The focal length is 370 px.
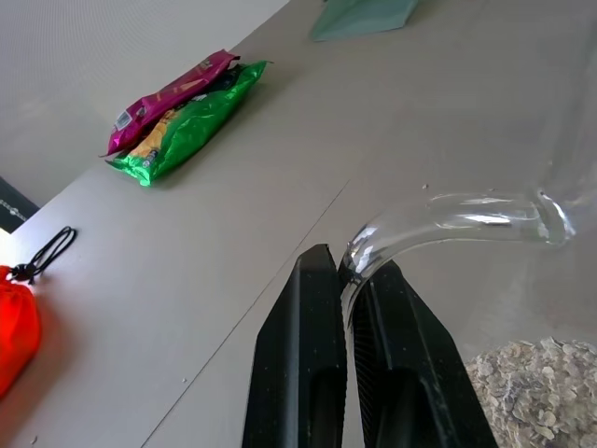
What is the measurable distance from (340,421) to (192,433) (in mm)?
149

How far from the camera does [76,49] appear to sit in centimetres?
55.0

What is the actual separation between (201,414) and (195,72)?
42.8 centimetres

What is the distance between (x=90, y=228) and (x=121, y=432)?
241 mm

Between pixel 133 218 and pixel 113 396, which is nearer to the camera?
pixel 113 396

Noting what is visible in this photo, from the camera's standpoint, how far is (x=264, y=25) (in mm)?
584

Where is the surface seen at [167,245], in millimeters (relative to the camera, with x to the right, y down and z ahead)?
(-106, 16, 297)

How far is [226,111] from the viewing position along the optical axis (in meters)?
0.394

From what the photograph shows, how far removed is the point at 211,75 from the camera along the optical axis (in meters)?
0.442

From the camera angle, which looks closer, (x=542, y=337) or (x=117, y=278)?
(x=542, y=337)

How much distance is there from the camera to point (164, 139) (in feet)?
1.222

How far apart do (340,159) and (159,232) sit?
6.50 inches

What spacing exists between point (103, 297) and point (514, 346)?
27.6 centimetres

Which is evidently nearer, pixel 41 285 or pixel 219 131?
pixel 41 285

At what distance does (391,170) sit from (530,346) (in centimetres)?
13.3

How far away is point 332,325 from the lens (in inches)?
2.52

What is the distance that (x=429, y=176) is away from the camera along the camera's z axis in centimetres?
22.6

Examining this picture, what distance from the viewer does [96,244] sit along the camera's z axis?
349 mm

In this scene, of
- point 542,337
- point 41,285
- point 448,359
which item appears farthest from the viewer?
point 41,285

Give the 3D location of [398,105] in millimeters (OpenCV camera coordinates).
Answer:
(79, -95, 292)

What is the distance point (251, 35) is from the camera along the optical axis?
57.5 cm

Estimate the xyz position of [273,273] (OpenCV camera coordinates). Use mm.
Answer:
(-15, 30, 227)

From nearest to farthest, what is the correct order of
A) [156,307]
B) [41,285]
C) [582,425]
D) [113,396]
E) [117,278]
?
[582,425], [113,396], [156,307], [117,278], [41,285]
